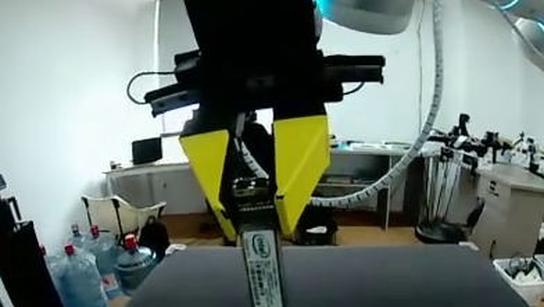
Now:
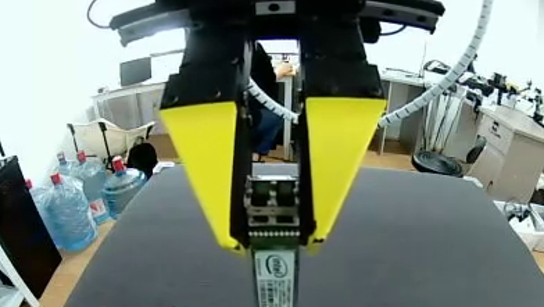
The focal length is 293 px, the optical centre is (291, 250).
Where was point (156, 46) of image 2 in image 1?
[167, 127]
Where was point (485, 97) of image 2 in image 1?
[480, 158]
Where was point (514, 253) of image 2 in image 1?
[510, 306]
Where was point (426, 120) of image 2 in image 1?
[427, 190]
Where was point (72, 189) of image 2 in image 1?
[86, 262]
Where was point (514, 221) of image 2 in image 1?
[519, 276]
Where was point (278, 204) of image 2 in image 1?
moved
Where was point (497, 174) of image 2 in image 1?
[499, 232]
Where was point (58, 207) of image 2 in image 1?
[71, 278]
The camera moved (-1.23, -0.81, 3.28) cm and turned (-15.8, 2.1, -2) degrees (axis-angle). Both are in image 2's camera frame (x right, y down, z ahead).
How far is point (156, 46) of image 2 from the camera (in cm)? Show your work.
Same point in image 1: (167, 127)
Lens distortion: too large to triangulate
Depth ≈ 220.9 cm
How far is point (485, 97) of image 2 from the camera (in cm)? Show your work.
Same point in image 1: (480, 158)
Lens distortion: too large to triangulate
Depth ≈ 146.5 cm
